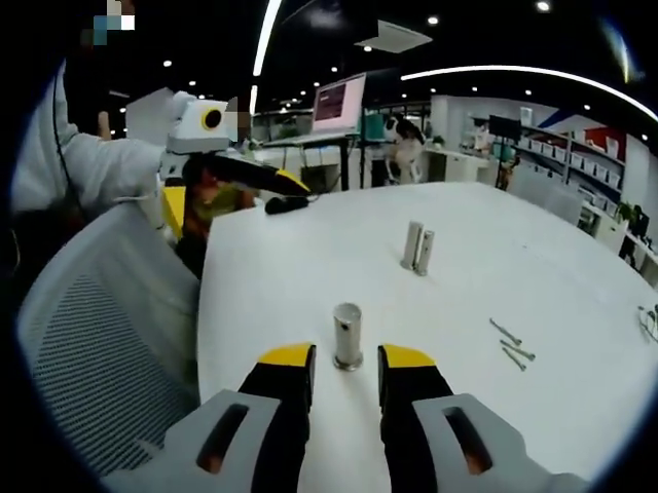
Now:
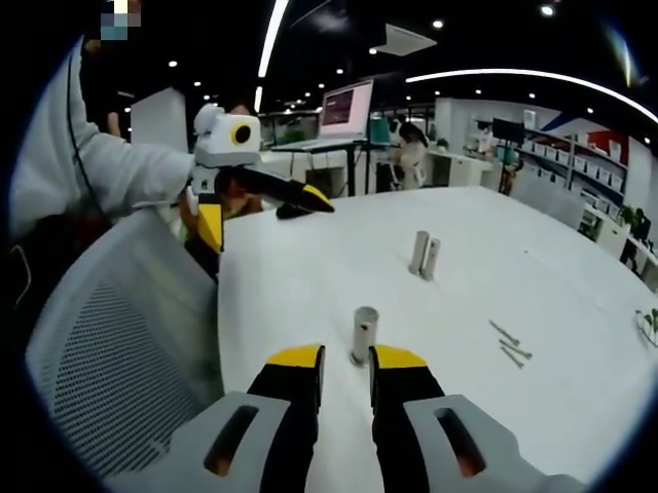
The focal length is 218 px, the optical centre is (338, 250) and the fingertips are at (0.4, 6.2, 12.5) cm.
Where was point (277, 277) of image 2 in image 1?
[261, 273]
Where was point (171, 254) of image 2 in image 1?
[150, 249]
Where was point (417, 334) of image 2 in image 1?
[412, 331]
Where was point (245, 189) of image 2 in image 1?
[217, 177]
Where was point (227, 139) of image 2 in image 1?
[197, 124]
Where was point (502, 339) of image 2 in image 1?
[503, 339]
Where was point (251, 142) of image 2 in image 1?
[222, 126]
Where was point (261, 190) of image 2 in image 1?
[233, 177]
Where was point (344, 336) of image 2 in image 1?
[328, 335]
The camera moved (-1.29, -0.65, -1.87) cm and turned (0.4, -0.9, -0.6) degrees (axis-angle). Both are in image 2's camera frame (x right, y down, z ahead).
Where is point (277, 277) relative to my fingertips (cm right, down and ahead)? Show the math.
Same point in image 1: (261, 273)
Lens distortion: too large to triangulate
Depth by eye ≈ 31.3 cm
Right of the camera ≈ -9.2 cm
Down from the camera ≈ 4.1 cm
Offset = (right, down, depth) − fingertips = (-9.2, 4.1, 31.3) − (0.4, 6.2, 12.5) = (-9.6, -2.1, 18.8) cm
Between the fingers? no
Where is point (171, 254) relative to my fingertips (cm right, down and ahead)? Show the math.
Same point in image 1: (150, 249)
Lens distortion: too large to triangulate
Depth by eye ≈ 22.8 cm
Right of the camera ≈ -22.4 cm
Down from the camera ≈ 0.5 cm
Offset = (right, down, depth) − fingertips = (-22.4, 0.5, 22.8) − (0.4, 6.2, 12.5) = (-22.8, -5.7, 10.3) cm
Between the fingers? no
